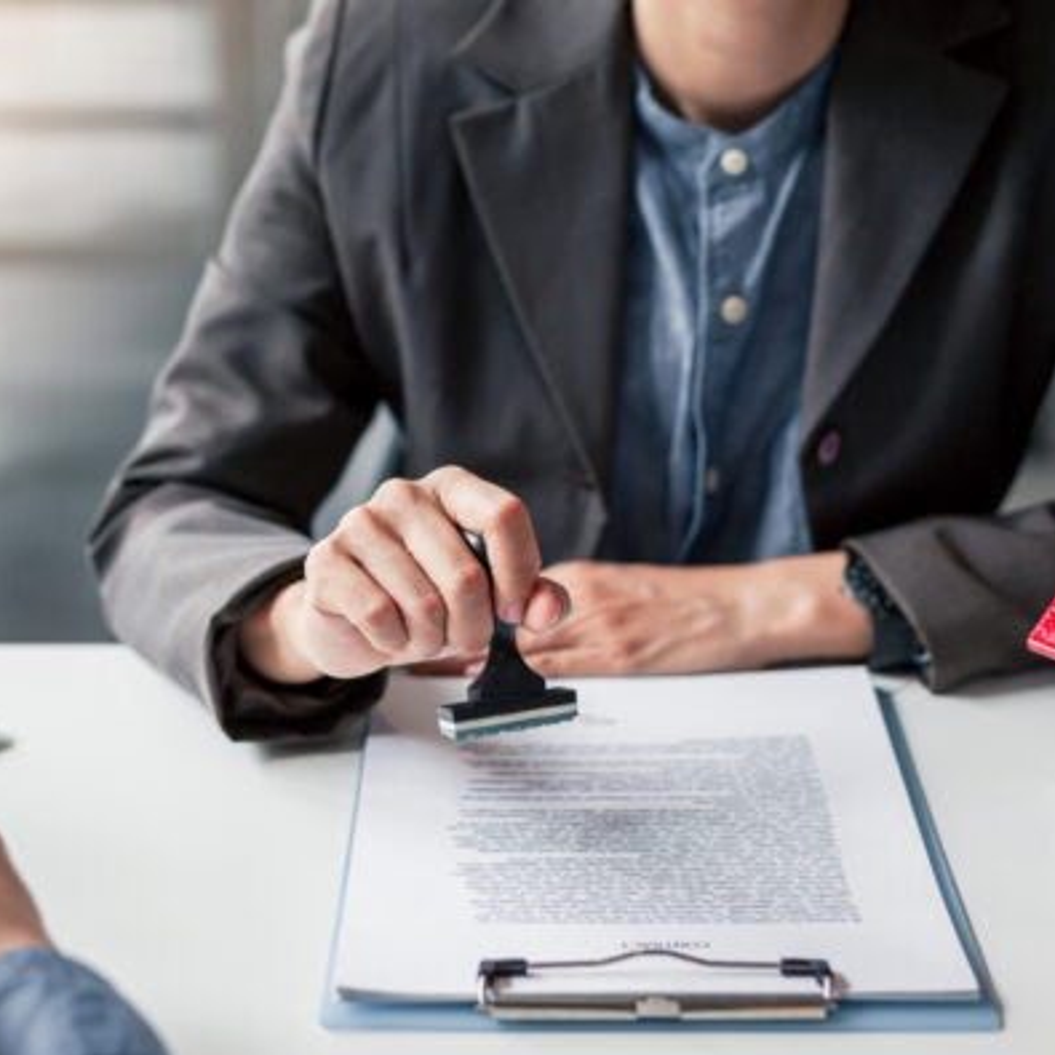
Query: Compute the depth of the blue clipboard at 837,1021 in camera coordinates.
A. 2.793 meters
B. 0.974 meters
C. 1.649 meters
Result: B. 0.974 meters
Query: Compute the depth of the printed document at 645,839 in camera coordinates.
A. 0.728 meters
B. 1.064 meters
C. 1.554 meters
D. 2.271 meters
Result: B. 1.064 meters
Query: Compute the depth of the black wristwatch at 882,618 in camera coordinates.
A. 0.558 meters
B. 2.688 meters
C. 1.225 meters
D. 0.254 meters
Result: C. 1.225 meters
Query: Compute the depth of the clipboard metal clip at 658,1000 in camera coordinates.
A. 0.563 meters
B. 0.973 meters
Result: B. 0.973 meters
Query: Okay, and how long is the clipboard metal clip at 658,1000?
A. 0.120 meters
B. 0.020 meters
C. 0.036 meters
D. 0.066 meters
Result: A. 0.120 meters
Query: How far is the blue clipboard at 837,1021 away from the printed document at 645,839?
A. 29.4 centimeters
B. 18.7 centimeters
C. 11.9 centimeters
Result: C. 11.9 centimeters
